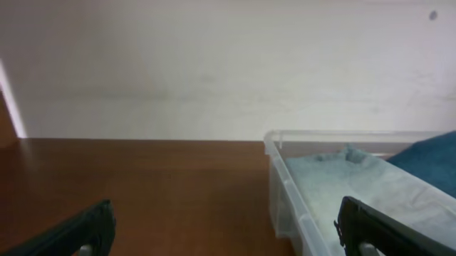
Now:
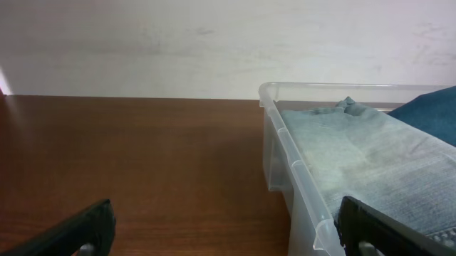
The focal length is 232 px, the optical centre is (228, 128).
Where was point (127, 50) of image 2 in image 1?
[138, 95]
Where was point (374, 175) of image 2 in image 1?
hidden
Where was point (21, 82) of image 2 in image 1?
[35, 125]
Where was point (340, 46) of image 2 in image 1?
[337, 90]
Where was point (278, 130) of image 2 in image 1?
[285, 182]
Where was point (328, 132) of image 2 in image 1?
[332, 181]
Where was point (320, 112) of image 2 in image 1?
[323, 158]
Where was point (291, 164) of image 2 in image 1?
[299, 218]
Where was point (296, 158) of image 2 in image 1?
[303, 211]
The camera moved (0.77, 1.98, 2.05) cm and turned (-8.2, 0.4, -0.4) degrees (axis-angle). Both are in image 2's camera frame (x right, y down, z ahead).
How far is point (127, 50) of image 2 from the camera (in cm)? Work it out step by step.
Same point in image 1: (138, 95)
Lens distortion: small
Without the rotation = (138, 95) rotated by (8.2, -0.4, 0.4) degrees = (134, 59)
Parallax in y = 59 - 50 = 9 px, too small to triangulate
Depth ≈ 56.3 cm
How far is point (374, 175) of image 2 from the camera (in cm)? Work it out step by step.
Same point in image 1: hidden, so can't triangulate
Depth ≈ 21.7 cm
